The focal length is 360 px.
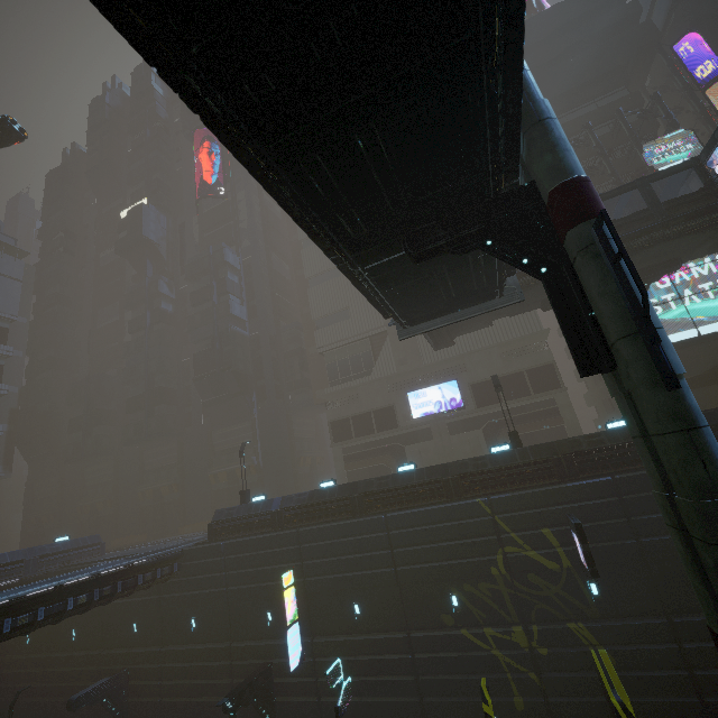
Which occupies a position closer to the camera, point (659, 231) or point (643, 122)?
point (659, 231)

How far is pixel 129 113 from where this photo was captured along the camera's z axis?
7225 cm

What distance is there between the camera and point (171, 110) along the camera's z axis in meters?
67.6

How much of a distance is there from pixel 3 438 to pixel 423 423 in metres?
61.0

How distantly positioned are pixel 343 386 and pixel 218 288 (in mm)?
22034

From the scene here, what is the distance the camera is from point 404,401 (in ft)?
124

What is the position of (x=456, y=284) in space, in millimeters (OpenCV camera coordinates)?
(3622, -2784, 13398)

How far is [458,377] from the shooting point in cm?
3634

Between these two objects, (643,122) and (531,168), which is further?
(643,122)

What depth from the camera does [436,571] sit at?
19.4m

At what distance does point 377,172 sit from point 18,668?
1803 inches

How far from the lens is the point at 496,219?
9.00 metres

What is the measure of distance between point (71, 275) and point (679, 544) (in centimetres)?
8471

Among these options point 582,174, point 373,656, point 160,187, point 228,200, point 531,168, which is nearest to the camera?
point 582,174

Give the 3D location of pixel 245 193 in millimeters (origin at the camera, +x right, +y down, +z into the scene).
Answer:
(-17455, -25366, 55031)

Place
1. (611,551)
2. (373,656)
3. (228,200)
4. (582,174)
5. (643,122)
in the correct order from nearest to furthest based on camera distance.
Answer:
(582,174)
(611,551)
(373,656)
(643,122)
(228,200)

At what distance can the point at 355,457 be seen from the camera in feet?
126

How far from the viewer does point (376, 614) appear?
20266 millimetres

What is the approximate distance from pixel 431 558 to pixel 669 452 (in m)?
16.3

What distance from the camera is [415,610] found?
19.6 metres

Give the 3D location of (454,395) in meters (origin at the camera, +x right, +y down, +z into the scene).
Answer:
(9.59, 3.64, 35.88)

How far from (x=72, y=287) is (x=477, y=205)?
7924 cm

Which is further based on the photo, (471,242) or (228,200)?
(228,200)
